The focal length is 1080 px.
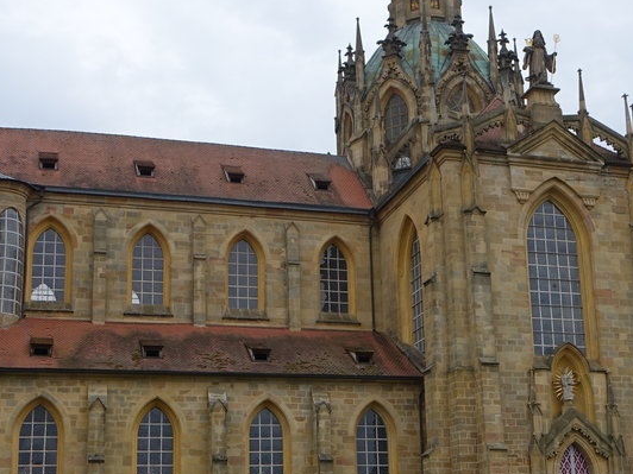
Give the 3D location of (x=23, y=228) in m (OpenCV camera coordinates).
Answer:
(-11.43, -0.30, 42.89)

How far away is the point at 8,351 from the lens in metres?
39.2

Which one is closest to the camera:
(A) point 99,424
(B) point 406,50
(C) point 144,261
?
(A) point 99,424

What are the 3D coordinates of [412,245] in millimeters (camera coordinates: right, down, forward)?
(3968, 354, 44682)

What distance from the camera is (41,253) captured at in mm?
43692

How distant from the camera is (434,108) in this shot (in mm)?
50040

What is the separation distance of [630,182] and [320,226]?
42.7 feet

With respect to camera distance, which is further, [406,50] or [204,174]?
[406,50]

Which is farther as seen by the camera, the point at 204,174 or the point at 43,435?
the point at 204,174

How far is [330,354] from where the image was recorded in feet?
138

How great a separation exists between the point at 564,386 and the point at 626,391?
8.82ft

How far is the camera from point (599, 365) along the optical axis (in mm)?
39999

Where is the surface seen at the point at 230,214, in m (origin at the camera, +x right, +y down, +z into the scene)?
(-3.60, -0.93, 45.70)

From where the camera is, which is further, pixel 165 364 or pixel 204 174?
pixel 204 174

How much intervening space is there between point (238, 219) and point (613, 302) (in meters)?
15.7

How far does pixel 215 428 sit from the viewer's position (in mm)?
38188

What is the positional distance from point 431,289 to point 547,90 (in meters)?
10.1

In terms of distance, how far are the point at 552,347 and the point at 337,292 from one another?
33.8 feet

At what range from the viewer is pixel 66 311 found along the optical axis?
140 feet

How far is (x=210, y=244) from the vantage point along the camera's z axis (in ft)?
148

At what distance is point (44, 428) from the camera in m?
37.9

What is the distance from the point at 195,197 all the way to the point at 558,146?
14.9 m

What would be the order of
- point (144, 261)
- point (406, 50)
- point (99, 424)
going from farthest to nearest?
point (406, 50) > point (144, 261) > point (99, 424)
